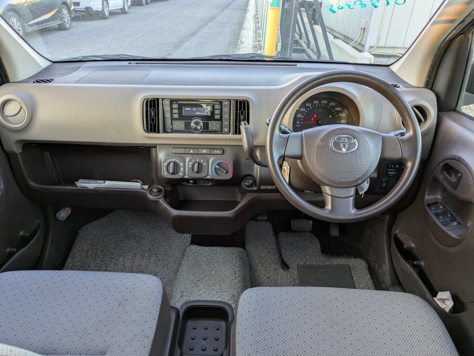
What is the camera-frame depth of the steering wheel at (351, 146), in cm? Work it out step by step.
Edges: (266, 146), (422, 146)
True span parallel to the image plane ~ 38.7 cm
Span in the image = 422 - 266 = 156 px
Focal length ~ 340 px
Distance = focal length * true span / span in the image = 340 * 38.7 / 156 = 84.3 cm
